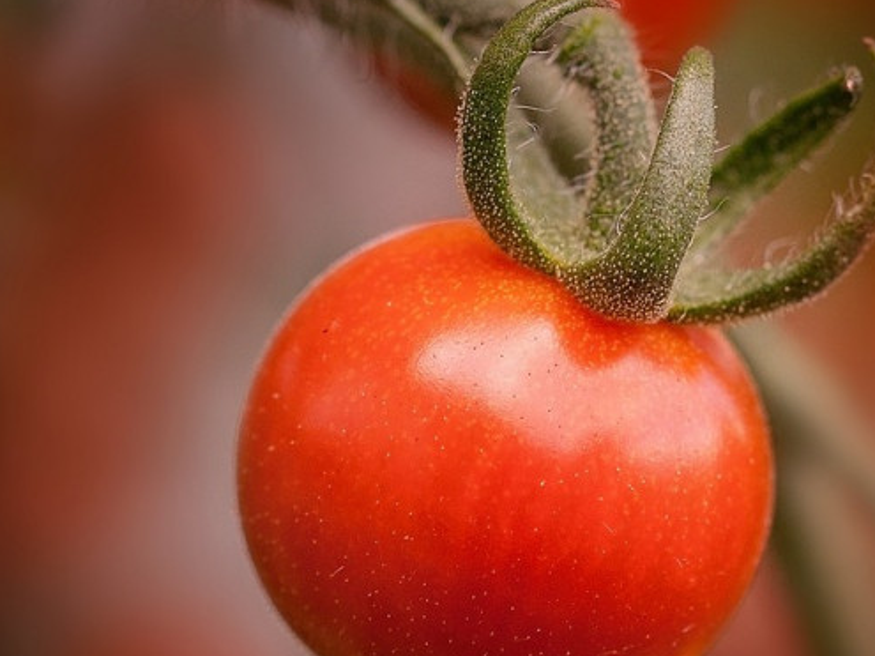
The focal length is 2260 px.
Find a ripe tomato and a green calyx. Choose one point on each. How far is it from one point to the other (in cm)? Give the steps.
Ripe tomato: pixel (499, 487), depth ≈ 10.4 cm
Green calyx: pixel (653, 170), depth ≈ 10.2 cm
Gap across the image ≈ 1.6 cm
Depth gap = 10.4 - 10.2 = 0.2 cm
Distance = √(gap across the image² + depth gap²) = √(1.6² + 0.2²) = 1.6 cm
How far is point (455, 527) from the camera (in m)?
0.10
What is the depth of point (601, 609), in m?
0.11
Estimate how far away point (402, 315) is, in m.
0.11
